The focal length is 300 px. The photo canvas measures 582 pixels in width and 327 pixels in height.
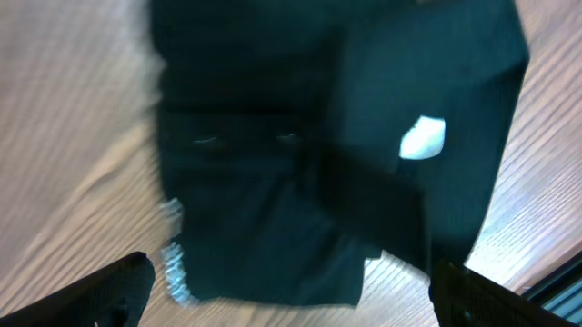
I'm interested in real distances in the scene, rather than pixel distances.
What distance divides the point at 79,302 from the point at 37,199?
199 mm

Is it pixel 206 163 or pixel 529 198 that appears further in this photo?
pixel 529 198

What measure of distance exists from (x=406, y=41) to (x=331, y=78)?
0.054 meters

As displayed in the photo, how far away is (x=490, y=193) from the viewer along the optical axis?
0.790ft

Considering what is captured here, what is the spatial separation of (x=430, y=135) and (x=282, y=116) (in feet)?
0.362

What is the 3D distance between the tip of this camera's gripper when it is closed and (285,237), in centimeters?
14.2

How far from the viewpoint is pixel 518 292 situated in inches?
11.29

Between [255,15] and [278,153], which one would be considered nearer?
[255,15]

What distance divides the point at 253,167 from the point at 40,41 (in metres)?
0.150

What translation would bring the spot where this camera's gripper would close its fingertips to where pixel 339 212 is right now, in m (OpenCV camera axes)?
(0.035, 0.001, 0.117)

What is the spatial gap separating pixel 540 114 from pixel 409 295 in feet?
0.613

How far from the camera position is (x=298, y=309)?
10.57 inches

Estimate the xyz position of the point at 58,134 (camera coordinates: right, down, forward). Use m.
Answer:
(-0.156, -0.020, 0.196)

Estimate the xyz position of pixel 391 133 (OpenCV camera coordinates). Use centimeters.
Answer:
(7.2, -2.3, 21.4)

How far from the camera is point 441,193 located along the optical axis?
0.768 feet

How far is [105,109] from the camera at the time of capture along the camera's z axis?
0.193 m

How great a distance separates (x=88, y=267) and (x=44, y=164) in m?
0.088

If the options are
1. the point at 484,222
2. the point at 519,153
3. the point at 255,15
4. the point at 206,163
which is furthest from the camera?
the point at 484,222

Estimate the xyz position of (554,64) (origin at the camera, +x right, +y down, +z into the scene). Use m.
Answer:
(0.189, -0.072, 0.210)

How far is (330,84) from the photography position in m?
0.198

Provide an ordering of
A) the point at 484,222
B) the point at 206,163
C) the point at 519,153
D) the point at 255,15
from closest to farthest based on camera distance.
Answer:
the point at 255,15
the point at 206,163
the point at 519,153
the point at 484,222

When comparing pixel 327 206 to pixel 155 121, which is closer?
pixel 155 121

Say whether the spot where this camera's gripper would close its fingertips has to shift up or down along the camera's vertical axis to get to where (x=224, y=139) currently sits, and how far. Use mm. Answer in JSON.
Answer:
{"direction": "up", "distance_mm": 51}

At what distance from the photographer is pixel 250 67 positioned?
0.631 ft

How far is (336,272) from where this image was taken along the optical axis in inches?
9.91

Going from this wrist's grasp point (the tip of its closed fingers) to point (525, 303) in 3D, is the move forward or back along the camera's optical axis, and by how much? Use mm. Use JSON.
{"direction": "back", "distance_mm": 31}

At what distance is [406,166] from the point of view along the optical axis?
0.224 metres
